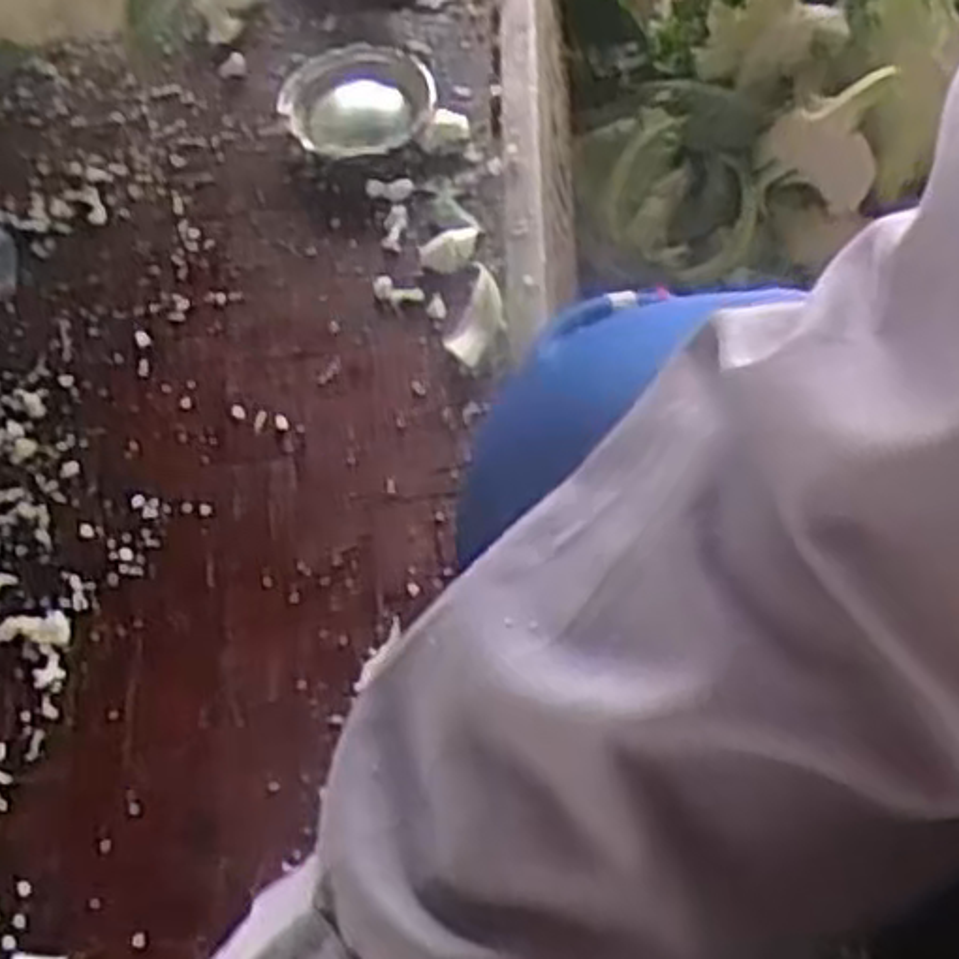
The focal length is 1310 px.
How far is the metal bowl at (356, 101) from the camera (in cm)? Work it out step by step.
Edges: (277, 101), (437, 101)
Physical size ≈ 7.3 cm
Size in pixels = 437 − 277 = 160 px
Distance from the camera = focal length × physical size ÷ size in pixels = 1310 × 7.3 ÷ 160 = 59.8 cm
